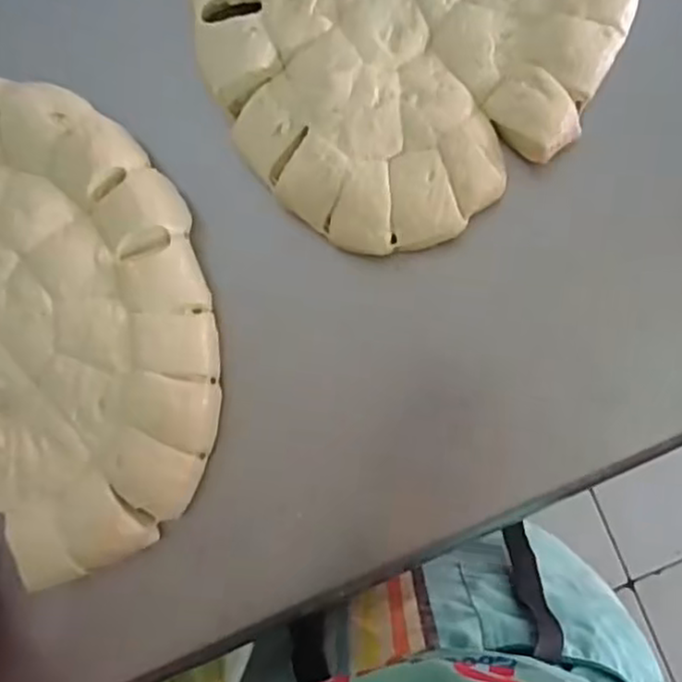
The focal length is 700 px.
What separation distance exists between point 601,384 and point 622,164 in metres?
0.143

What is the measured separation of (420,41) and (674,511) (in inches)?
45.13

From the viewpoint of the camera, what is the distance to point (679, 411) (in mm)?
426

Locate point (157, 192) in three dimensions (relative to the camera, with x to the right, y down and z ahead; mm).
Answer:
(-108, -90, 440)

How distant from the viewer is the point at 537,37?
41.9 cm

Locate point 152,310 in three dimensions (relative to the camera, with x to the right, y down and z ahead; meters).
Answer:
(-0.109, -0.018, 0.436)

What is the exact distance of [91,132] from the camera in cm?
44.0

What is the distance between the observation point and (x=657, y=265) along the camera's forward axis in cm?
43.3

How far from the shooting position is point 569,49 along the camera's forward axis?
417 millimetres

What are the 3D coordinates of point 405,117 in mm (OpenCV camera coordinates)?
(41, -135, 420)

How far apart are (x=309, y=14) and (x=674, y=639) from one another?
4.254 feet

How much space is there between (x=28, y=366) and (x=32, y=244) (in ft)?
0.237

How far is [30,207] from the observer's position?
0.447 metres

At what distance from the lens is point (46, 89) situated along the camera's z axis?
445 millimetres

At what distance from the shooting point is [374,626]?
514 millimetres

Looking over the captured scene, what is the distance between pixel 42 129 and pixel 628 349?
38.5cm

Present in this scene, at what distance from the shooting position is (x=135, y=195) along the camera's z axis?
1.431 feet

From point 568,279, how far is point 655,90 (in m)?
0.134
